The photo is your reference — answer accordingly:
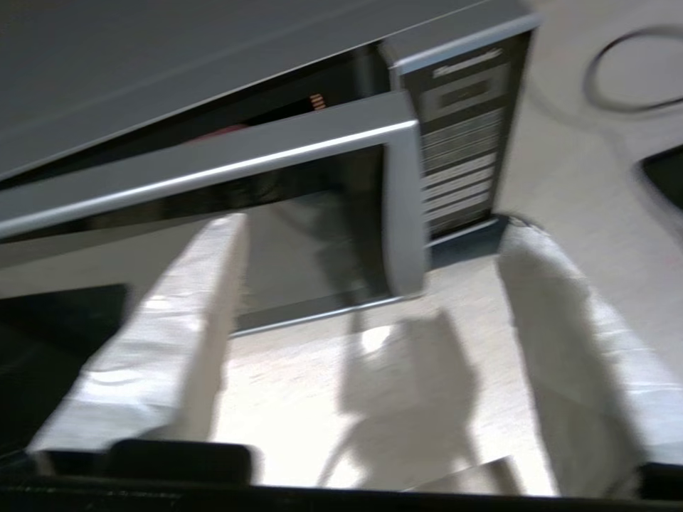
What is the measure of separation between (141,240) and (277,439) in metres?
0.264

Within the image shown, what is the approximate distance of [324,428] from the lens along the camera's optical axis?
1.574 feet

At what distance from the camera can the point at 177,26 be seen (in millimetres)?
360

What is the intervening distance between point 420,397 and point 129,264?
310 millimetres

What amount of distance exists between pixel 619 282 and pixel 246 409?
0.427 meters

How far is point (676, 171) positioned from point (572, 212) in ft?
0.417

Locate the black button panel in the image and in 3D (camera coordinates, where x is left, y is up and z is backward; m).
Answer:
(461, 150), at (-0.100, 0.089, -0.385)

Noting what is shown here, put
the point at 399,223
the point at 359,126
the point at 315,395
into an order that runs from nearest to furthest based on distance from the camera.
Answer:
the point at 359,126
the point at 399,223
the point at 315,395

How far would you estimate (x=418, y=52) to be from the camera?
0.961 feet

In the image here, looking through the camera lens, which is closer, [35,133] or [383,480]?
[35,133]

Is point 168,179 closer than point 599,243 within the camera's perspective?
Yes

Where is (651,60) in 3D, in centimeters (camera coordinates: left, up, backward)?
(-41.2, 26.1, -61.2)

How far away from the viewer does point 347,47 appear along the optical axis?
0.308 meters

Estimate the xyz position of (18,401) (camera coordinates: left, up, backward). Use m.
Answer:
(0.400, -0.180, -0.549)

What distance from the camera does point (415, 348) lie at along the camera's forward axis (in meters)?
0.500

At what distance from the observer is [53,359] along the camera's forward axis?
56.6 centimetres

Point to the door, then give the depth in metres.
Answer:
(301, 206), 0.335 metres

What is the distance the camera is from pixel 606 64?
0.621m

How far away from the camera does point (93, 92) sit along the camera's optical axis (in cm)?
34.2
